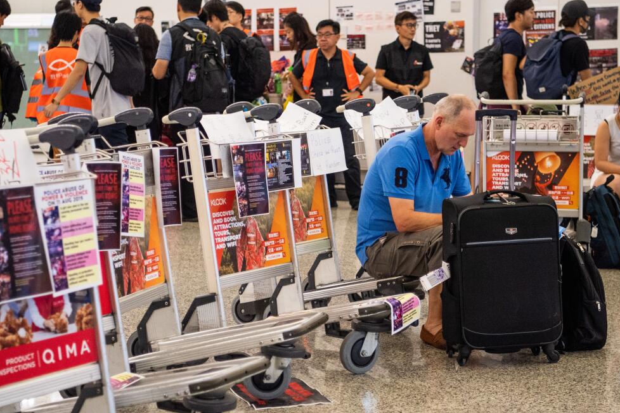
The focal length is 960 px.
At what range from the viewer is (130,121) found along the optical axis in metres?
3.28

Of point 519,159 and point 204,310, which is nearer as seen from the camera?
point 204,310

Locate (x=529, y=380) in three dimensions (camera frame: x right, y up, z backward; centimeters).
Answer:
(86, -68, -370)

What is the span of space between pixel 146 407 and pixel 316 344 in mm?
1053

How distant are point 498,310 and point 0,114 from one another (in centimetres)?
429

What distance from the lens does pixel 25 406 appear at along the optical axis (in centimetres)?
346

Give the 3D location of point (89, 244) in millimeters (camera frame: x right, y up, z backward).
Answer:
(-571, -100, -2475)

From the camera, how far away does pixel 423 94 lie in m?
9.18

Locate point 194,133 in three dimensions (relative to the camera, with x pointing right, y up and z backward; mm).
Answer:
(-448, 281, -3718)

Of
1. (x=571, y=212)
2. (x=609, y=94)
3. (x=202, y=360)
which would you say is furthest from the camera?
(x=609, y=94)

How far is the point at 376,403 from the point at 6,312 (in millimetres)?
1494

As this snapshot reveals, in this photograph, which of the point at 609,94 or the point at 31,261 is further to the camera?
the point at 609,94

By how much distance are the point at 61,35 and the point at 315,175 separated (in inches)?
104

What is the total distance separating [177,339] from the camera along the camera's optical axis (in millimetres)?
3456

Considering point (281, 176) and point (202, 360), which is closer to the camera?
point (202, 360)

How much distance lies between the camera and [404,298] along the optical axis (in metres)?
3.79

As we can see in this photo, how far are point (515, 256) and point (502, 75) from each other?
4.29m

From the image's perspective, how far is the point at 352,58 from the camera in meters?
8.39

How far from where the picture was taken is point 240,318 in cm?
450

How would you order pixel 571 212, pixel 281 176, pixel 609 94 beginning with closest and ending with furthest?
pixel 281 176 → pixel 571 212 → pixel 609 94

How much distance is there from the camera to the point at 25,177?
240cm

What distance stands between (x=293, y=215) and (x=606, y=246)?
2.41m

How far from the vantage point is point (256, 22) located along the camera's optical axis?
972cm
